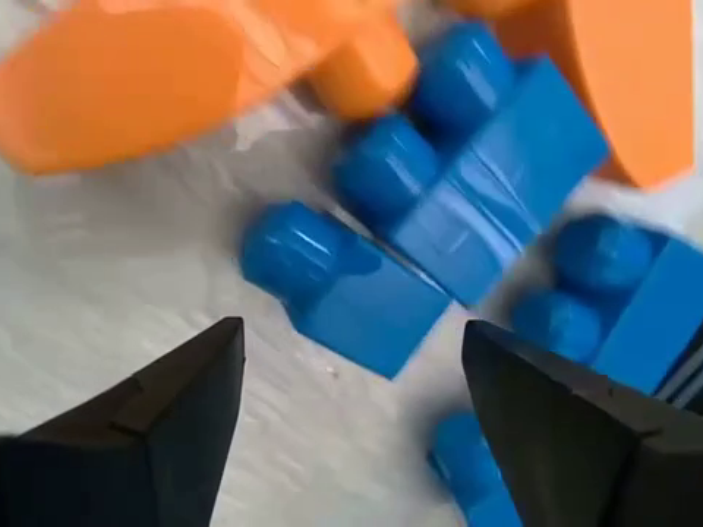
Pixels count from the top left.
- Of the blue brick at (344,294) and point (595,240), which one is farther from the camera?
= point (595,240)
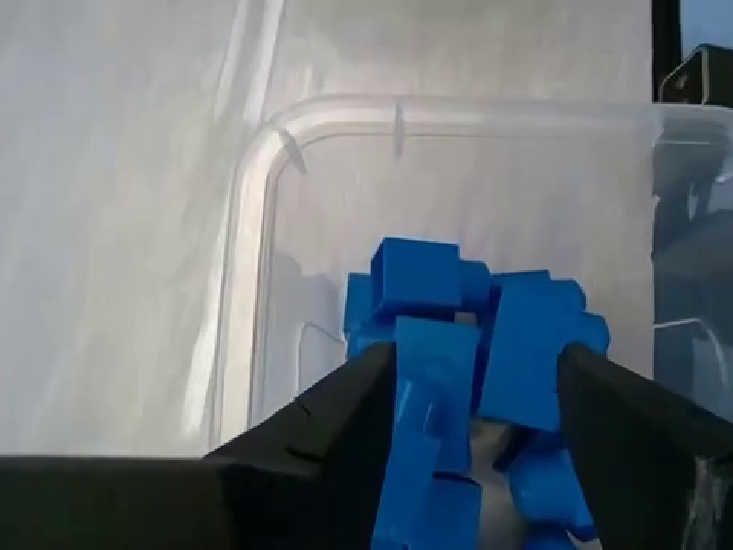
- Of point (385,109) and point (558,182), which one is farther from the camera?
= point (558,182)
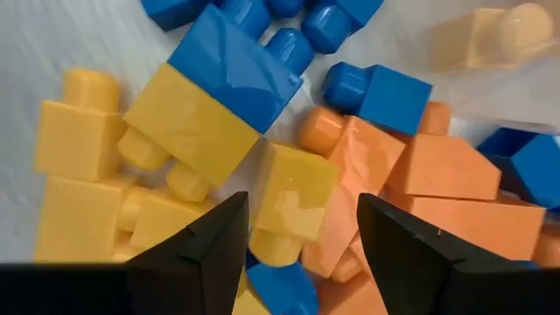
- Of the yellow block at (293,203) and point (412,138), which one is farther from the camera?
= point (412,138)
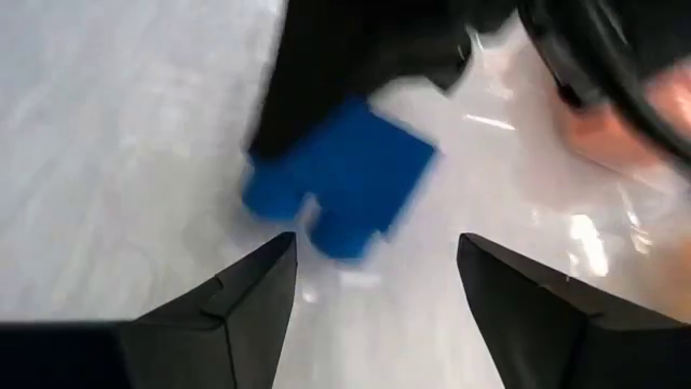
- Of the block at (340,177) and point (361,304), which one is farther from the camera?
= point (361,304)
